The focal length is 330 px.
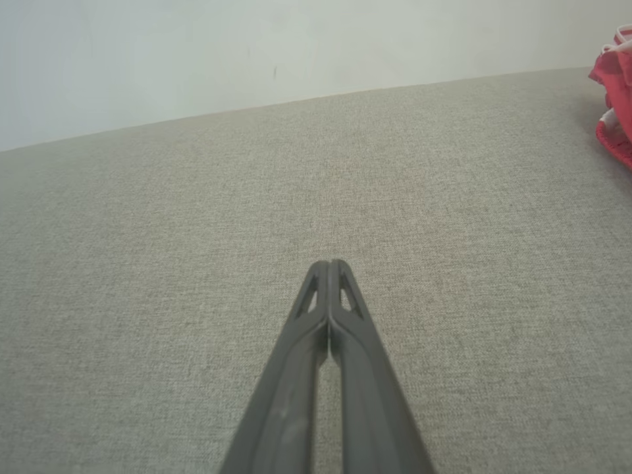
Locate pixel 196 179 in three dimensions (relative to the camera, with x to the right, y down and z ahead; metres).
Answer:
(-0.092, -0.044, 0.261)

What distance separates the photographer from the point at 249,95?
0.579 m

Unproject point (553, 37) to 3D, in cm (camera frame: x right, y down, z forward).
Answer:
(35.9, -30.4, 47.1)

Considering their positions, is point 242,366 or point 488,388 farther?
point 242,366

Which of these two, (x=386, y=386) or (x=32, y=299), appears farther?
(x=32, y=299)

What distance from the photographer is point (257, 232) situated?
0.200 metres

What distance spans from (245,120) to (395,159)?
0.625 feet

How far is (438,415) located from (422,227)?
0.327ft

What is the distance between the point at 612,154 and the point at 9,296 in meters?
0.388

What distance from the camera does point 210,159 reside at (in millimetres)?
286

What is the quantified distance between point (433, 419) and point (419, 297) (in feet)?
0.177

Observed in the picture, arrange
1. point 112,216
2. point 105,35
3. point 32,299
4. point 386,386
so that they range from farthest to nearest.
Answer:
point 105,35, point 112,216, point 32,299, point 386,386

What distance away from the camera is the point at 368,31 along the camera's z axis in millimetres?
505

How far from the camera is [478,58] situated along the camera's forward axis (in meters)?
0.505

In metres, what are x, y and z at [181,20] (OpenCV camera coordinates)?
(-0.204, -0.329, 0.522)

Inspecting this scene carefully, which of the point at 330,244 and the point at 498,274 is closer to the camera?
the point at 498,274

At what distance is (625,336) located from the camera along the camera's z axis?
4.66 inches

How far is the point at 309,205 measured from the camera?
0.691ft

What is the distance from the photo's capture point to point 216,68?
55.8 cm

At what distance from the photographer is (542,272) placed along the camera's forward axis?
0.146 metres

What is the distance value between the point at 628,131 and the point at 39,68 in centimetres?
79.7

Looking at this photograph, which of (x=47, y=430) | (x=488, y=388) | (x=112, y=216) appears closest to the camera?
(x=488, y=388)

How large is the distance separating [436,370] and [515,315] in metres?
0.045
